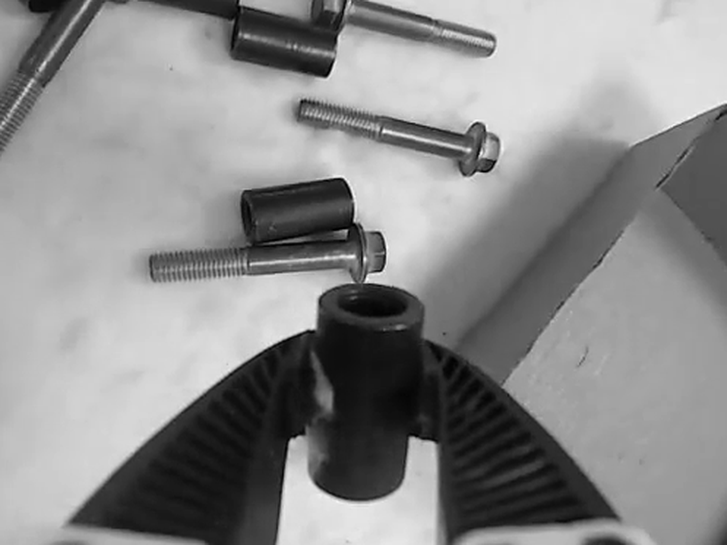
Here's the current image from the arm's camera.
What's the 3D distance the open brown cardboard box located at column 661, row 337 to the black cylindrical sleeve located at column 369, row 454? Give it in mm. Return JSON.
{"answer_mm": 179}
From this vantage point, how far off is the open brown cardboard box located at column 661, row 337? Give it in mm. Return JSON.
{"answer_mm": 259}
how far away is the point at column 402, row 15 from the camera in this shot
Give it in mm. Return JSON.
{"answer_mm": 233}
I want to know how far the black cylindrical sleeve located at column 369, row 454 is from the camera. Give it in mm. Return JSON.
{"answer_mm": 124}
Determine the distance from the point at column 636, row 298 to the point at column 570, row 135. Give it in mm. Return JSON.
{"answer_mm": 70}
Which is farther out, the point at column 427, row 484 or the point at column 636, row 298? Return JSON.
{"answer": "point at column 636, row 298"}
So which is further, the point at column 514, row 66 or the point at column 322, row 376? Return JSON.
{"answer": "point at column 514, row 66"}
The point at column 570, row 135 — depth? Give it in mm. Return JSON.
{"answer_mm": 262}
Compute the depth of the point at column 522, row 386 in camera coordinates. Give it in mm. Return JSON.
{"answer_mm": 237}
